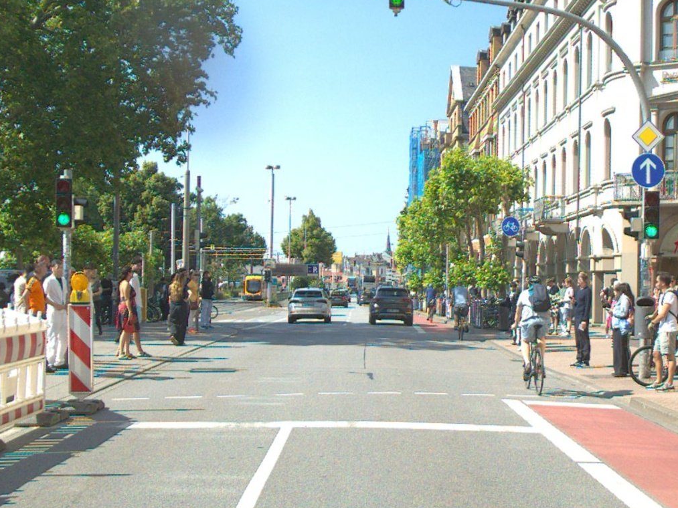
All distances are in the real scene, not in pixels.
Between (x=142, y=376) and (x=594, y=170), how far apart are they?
94.2ft

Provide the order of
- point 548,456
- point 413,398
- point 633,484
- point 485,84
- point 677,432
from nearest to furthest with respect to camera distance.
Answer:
point 633,484 < point 548,456 < point 677,432 < point 413,398 < point 485,84

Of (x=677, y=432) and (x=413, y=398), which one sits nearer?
(x=677, y=432)

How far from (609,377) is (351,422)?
835cm

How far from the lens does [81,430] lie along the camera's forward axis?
11434 mm

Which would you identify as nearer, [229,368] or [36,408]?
[36,408]

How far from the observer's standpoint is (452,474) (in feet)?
28.4

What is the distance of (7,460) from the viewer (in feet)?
31.4

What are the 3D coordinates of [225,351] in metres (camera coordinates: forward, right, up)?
(23.72, -2.47, -2.04)

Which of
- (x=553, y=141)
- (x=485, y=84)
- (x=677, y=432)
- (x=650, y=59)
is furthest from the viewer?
(x=485, y=84)

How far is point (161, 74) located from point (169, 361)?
14.0 metres

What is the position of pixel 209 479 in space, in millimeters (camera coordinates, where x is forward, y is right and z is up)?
(8503, -1010, -1690)

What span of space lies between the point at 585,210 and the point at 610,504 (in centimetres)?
3742

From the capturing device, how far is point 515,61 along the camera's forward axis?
64931mm

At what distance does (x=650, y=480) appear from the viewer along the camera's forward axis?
8592mm

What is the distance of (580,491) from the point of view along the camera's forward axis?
8.10 metres

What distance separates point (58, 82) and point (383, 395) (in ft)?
67.1

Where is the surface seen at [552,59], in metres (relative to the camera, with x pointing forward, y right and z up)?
(52.37, 10.39, 9.04)

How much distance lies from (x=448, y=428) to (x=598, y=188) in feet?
106

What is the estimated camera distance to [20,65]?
31667mm

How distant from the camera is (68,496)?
25.9 feet

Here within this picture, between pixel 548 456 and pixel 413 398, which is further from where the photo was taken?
pixel 413 398

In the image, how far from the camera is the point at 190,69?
34047 mm
